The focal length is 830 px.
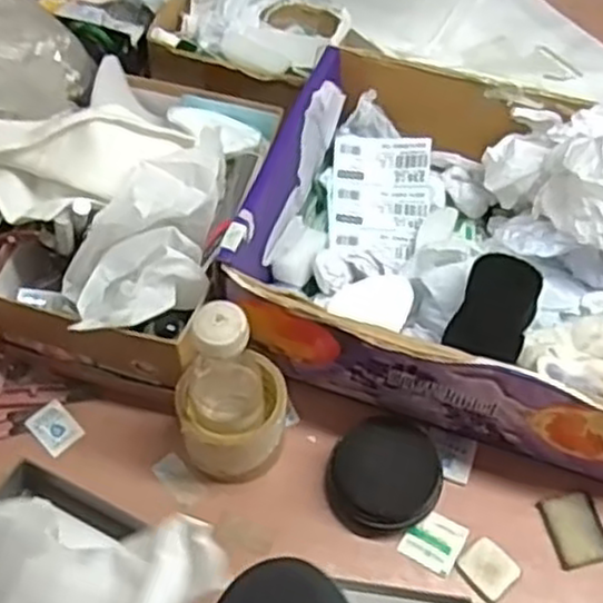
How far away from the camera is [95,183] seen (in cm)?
70.7

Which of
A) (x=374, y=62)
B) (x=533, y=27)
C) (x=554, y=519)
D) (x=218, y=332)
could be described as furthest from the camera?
(x=533, y=27)

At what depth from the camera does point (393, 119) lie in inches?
33.99

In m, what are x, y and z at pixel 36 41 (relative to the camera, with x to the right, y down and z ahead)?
(-0.255, -0.250, 0.786)

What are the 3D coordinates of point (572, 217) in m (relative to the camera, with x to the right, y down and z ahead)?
(0.233, -0.072, 0.716)

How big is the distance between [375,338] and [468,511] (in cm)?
18.0

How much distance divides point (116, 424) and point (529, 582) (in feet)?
1.23

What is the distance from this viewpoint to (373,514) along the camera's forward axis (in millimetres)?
688

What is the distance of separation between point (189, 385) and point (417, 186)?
1.067 ft

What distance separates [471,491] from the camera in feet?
2.35

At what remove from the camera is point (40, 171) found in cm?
71.8

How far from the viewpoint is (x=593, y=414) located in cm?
63.9

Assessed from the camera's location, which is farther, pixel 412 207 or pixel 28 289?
pixel 412 207

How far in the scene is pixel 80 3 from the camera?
3.144 feet

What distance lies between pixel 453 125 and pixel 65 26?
0.42m

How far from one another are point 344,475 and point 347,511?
3.0 cm

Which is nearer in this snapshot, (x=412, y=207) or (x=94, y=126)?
(x=94, y=126)

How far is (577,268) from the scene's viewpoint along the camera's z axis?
76.5 centimetres

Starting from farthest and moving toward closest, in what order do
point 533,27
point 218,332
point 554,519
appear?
point 533,27, point 554,519, point 218,332

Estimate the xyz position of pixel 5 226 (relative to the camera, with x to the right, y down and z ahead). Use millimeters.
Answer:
(-257, -65, 715)

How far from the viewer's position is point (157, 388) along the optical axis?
2.429 ft

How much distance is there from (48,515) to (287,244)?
330mm
